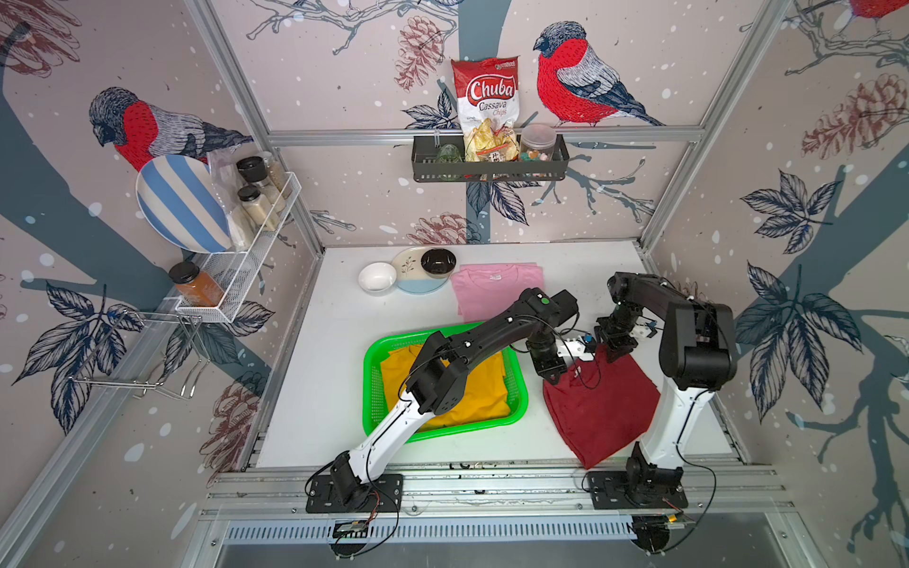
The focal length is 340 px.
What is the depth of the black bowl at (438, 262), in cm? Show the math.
Actual span: about 11.9 cm
Endpoints: (420, 262), (457, 262)
Span in pixels = 457 - 420 = 37 px
Depth = focal length * actual span / span in pixels = 340 * 11.9 / 37 = 109.4 cm
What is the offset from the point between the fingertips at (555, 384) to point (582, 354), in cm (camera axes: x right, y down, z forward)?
4.4, -8.8, -6.1
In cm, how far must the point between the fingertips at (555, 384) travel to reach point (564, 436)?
11.8
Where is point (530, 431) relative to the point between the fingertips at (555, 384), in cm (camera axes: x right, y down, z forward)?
-6.4, 11.0, -1.0
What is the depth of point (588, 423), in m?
0.829
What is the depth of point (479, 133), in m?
0.846
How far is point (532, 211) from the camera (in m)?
1.209
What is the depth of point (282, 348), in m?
1.035
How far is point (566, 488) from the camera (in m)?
0.761
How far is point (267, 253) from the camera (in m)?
0.781
